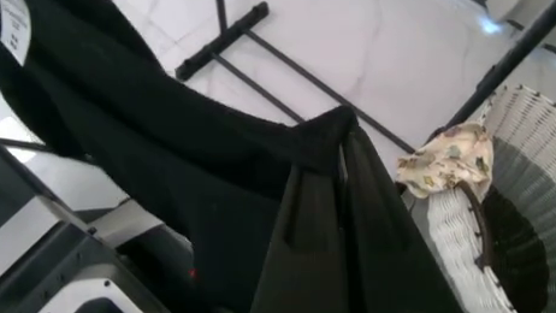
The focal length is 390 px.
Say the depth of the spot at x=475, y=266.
607 mm
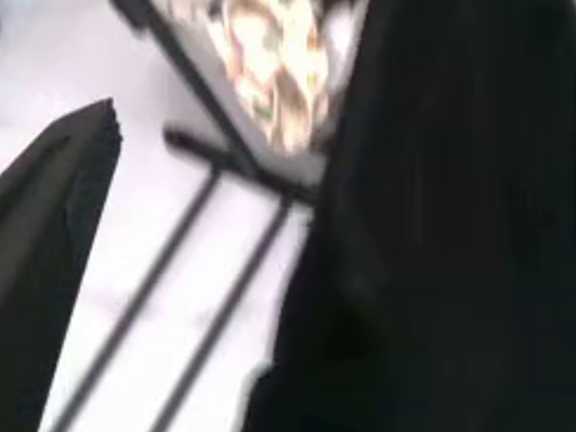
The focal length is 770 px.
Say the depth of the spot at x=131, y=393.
1198 mm
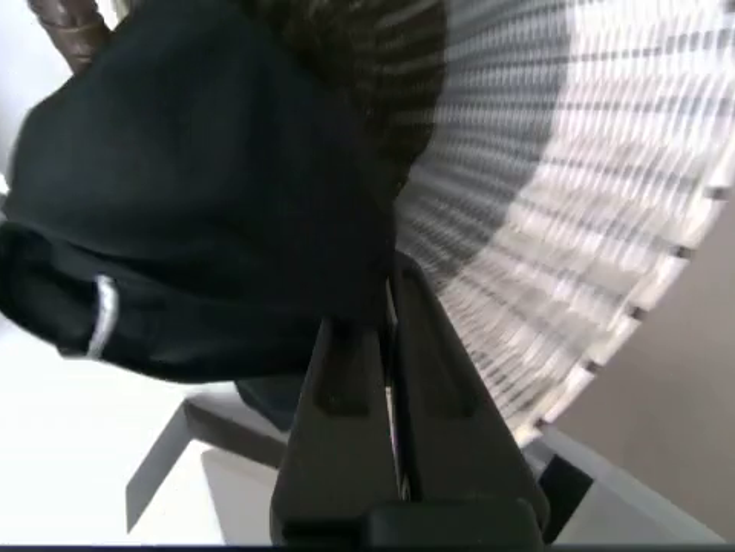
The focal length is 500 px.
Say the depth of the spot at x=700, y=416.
754 mm
